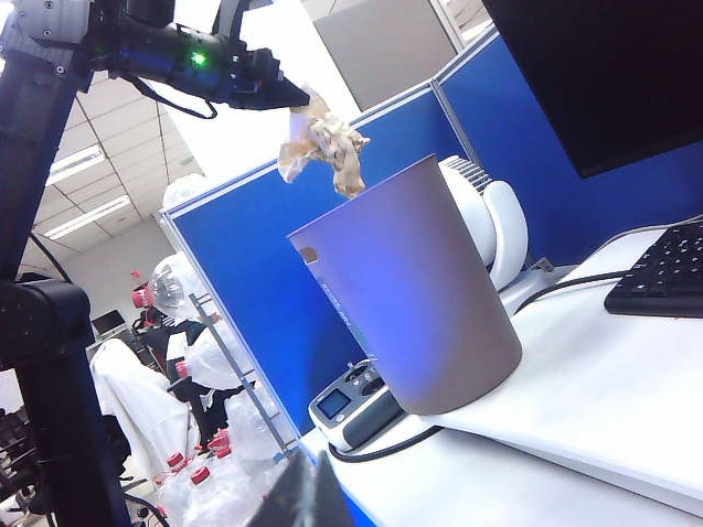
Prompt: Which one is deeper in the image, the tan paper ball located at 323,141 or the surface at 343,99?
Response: the surface at 343,99

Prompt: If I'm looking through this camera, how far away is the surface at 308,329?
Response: 0.895 m

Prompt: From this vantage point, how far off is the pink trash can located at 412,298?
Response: 0.521 m

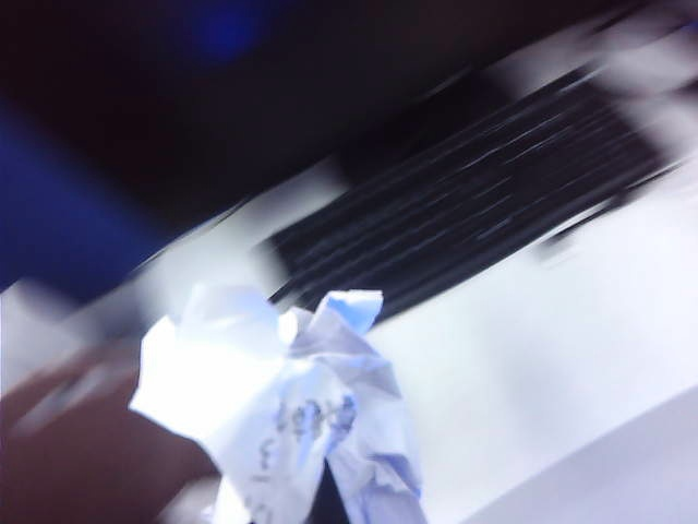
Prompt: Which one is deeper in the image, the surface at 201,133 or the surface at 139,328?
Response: the surface at 139,328

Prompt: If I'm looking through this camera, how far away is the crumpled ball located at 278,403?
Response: 0.093 m

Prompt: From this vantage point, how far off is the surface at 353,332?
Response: 0.122 m

